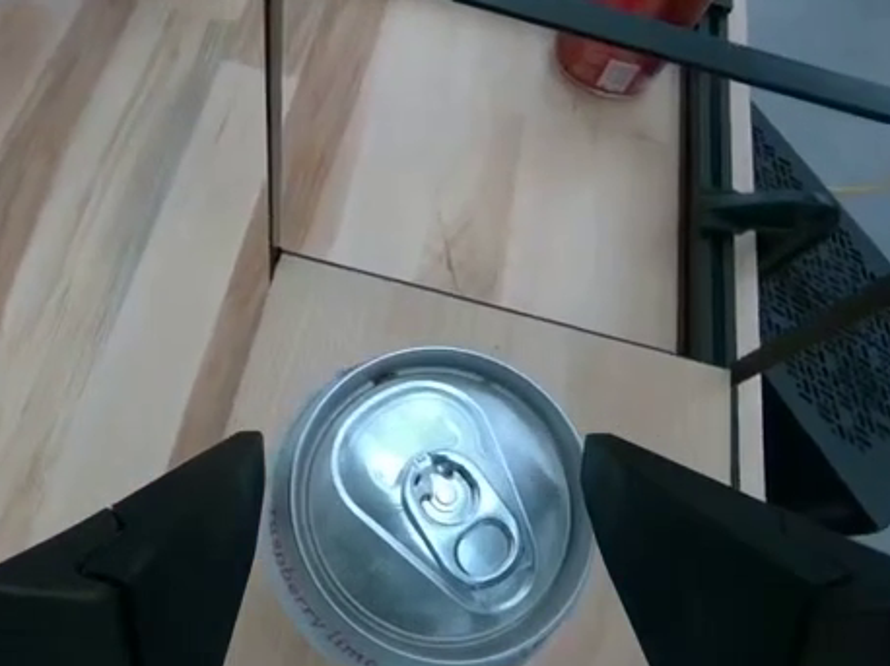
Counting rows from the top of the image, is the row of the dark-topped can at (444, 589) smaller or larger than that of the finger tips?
The row number is larger for the dark-topped can at (444, 589).
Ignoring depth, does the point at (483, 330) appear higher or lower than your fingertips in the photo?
The point at (483, 330) is higher in the photo.
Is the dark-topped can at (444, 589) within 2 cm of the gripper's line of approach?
no
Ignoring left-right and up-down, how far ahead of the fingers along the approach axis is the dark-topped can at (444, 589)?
It's 0.3 in.
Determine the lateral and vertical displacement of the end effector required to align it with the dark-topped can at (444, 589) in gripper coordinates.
The gripper should go 0.2 in to the right and 1.4 in down.
